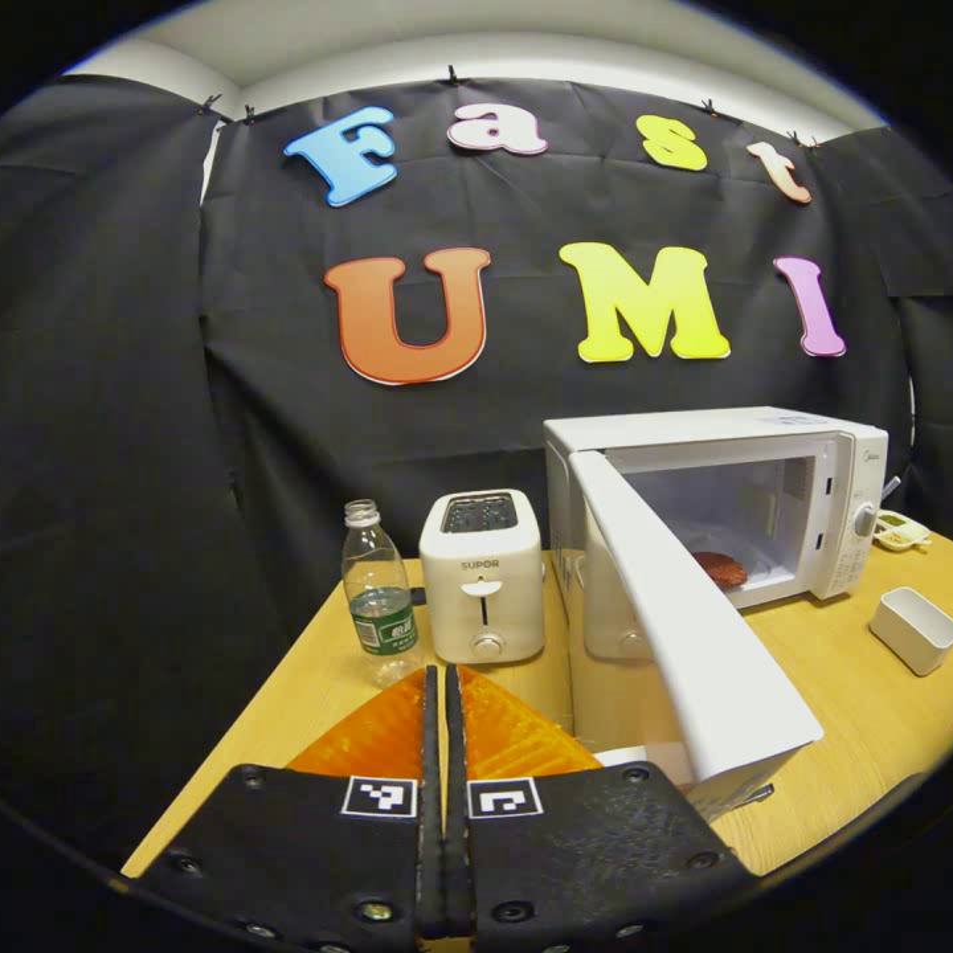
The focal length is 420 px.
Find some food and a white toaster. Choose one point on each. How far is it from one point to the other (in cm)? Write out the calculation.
Food: pixel (720, 568), depth ~ 43.0 cm
White toaster: pixel (481, 576), depth ~ 40.1 cm
Difference in the image plane ~ 29.9 cm
Depth difference = 43.0 - 40.1 = 2.9 cm
Distance = sqrt(difference in the image plane**2 + depth difference**2) = sqrt(29.9**2 + 2.9**2) = 30.0 cm
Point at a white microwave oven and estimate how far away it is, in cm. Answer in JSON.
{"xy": [715, 508], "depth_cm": 59.0}
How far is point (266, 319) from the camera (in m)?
0.732
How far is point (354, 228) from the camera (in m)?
0.723
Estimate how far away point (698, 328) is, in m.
0.749
